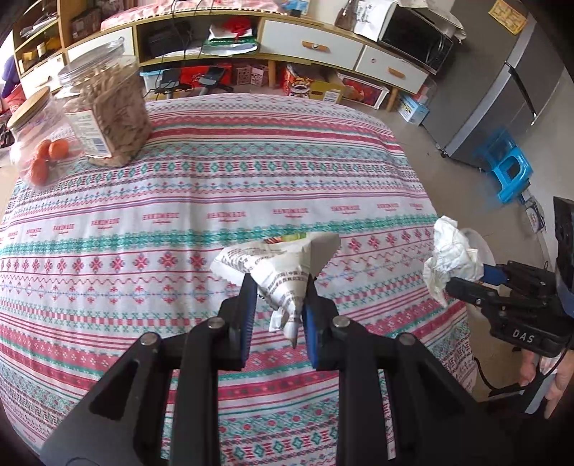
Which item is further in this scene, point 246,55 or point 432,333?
point 246,55

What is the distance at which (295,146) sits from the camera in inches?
11.57

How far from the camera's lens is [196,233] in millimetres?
207

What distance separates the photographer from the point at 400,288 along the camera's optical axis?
0.221m

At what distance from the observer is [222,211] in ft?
0.739

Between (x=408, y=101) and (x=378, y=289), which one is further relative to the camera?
(x=408, y=101)

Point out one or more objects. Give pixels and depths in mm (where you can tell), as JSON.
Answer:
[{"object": "paper ball", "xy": [450, 256], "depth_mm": 150}, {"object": "grey fridge", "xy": [509, 89]}, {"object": "blue stool", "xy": [509, 172]}, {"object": "patterned tablecloth", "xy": [215, 179], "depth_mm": 243}, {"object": "white printed snack wrapper", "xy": [272, 263], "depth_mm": 111}]

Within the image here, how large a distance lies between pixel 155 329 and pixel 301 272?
0.467 feet

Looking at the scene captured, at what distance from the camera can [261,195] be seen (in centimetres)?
24.5

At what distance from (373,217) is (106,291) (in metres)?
0.313

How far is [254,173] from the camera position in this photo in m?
0.258

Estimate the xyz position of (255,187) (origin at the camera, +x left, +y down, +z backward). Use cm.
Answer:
(2.5, -4.4, -24.8)

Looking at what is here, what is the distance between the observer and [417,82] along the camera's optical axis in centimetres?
89.1

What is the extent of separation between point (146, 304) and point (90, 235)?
106mm

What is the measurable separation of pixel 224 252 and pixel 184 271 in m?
0.082

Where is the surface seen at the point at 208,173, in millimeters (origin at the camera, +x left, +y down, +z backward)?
(80, -61, -245)

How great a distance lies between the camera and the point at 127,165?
0.739ft
